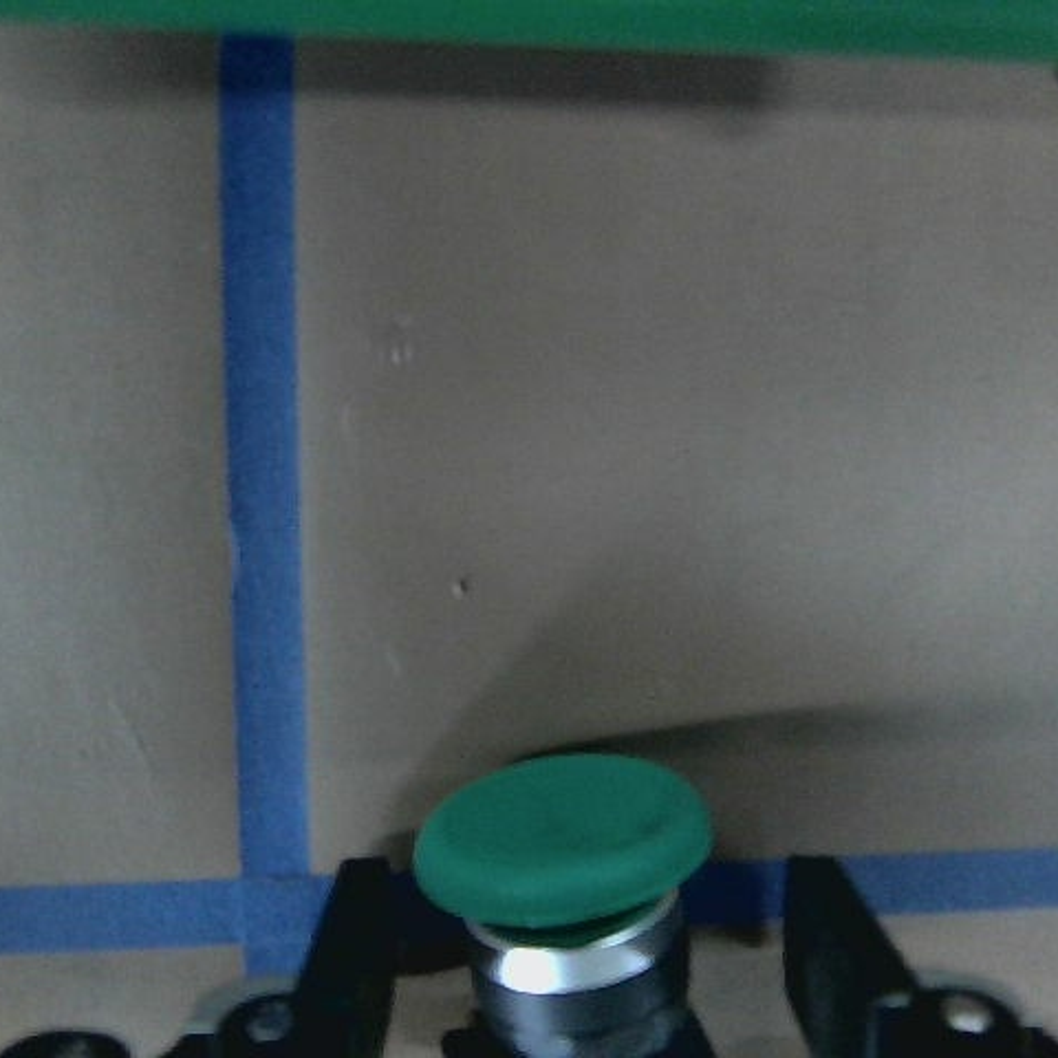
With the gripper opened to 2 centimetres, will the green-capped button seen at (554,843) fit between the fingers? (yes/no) No.
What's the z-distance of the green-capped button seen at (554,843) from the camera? About 13 centimetres.
